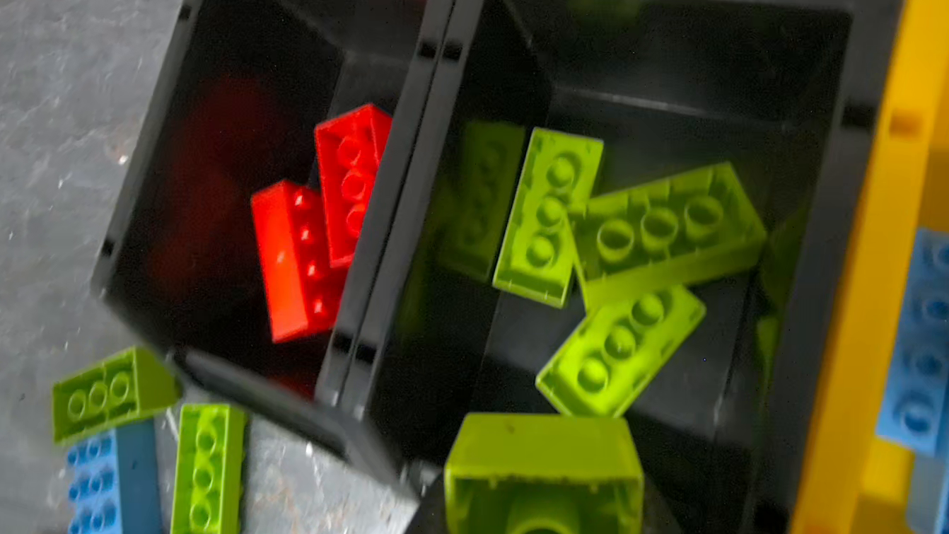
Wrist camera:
Input: Suppose the small red plastic brick at pixel (x=305, y=286) gets flicked horizontally so it leaves the picture as soon as possible. Does it go left or right?
Output: Left.
Input: Keeping the green brick at pixel (x=559, y=170) visible while masking the small red plastic brick at pixel (x=305, y=286), from which side of the image should a card slide in: right or left?
Output: Left.
Input: If the green brick at pixel (x=559, y=170) and the blue brick at pixel (x=941, y=259) were packed into a tray keeping their left-to-right order from the photo, which end would the green brick at pixel (x=559, y=170) go in, left or right?
Output: Left.
